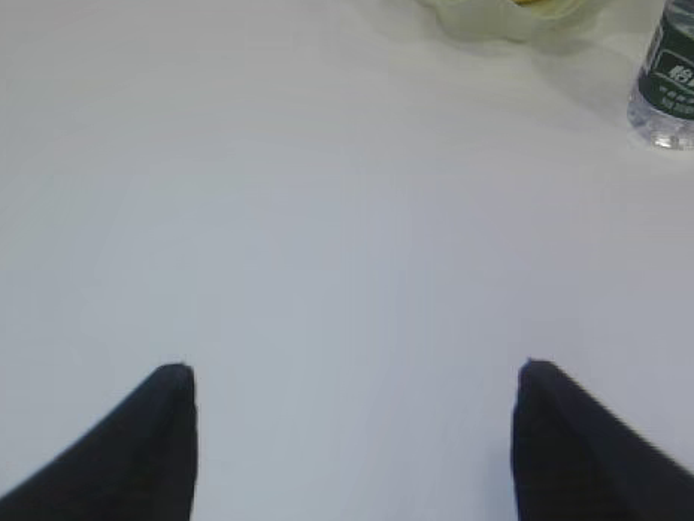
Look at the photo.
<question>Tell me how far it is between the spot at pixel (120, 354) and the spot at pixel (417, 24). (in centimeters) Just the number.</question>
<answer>31.6</answer>
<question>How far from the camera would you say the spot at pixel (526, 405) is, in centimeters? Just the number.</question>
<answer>11.2</answer>
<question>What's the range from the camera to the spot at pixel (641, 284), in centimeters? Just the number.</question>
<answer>39.9</answer>
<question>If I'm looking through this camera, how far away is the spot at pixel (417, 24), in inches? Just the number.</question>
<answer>20.9</answer>
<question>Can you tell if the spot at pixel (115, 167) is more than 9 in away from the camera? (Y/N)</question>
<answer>Y</answer>
